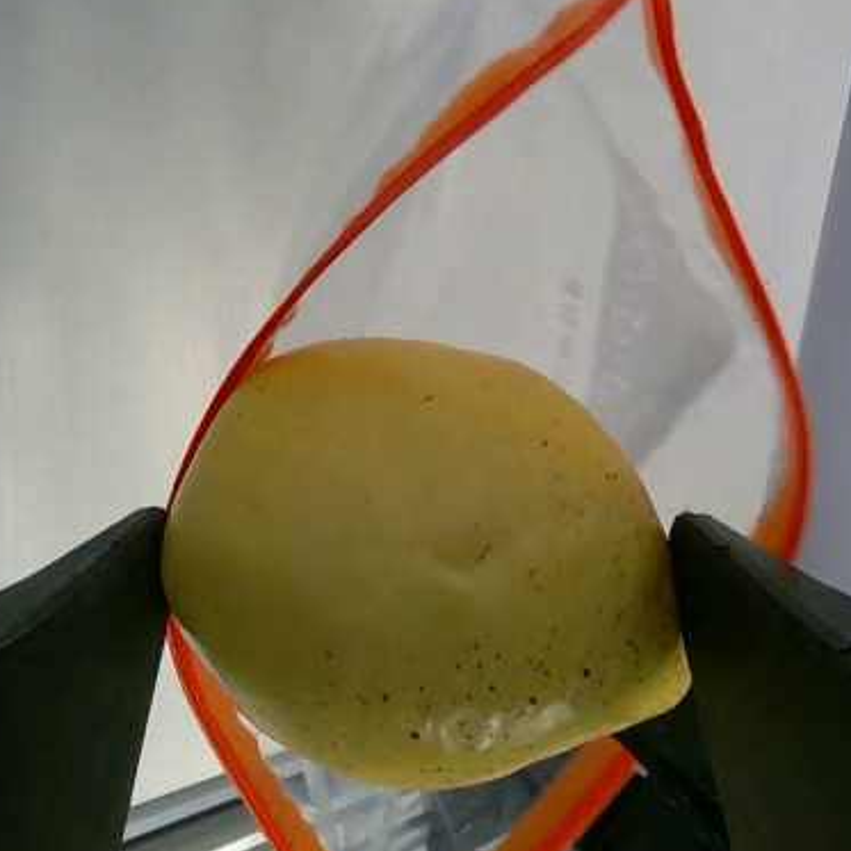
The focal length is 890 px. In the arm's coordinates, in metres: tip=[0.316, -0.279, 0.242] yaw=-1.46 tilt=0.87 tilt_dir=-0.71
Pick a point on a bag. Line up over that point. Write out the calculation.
Bag: pixel (633, 311)
Going straight down, the gripper lands at: (430, 536)
Offset right in the image ≈ 0.349 m
Offset up in the image ≈ -0.041 m, after correcting for the viewing angle (in raw pixels, the point is above the landing spot)
Image right, in the arm's axes = (cos(yaw), sin(yaw)) = (cos(-1.46), sin(-1.46)) = (0.111, -0.994)
Image up, in the arm's axes = (-sin(yaw), cos(yaw)) = (0.994, 0.111)
Move = offset right × image right + offset up × image up = 0.349 × (0.111, -0.994) + (-0.041) × (0.994, 0.111) = (-0.002, -0.351) m
Goal = tip + move = (0.316, -0.279) + (-0.002, -0.351) = (0.314, -0.630) m
Length of the move = √((-0.002)² + (-0.351)²) = 0.351 m
Lined up already (within 0.02 m)? 0.351 ≥ 0.02, so no
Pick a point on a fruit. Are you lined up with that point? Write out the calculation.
Fruit: pixel (427, 562)
Going straight down, the gripper lands at: (430, 536)
Offset right in the image ≈ -0.017 m
Offset up in the image ≈ 0.009 m, after correcting for the viewing angle (in raw pixels, the point is below the landing spot)
Image right, in the arm's axes = (cos(yaw), sin(yaw)) = (cos(-1.46), sin(-1.46)) = (0.111, -0.994)
Image up, in the arm's axes = (-sin(yaw), cos(yaw)) = (0.994, 0.111)
Move = offset right × image right + offset up × image up = -0.017 × (0.111, -0.994) + 0.009 × (0.994, 0.111) = (0.007, 0.018) m
Goal = tip + move = (0.316, -0.279) + (0.007, 0.018) = (0.323, -0.261) m
Length of the move = √(0.007² + 0.018²) = 0.019 m
Lined up (within 0.02 m)? 0.019 < 0.02, so yes
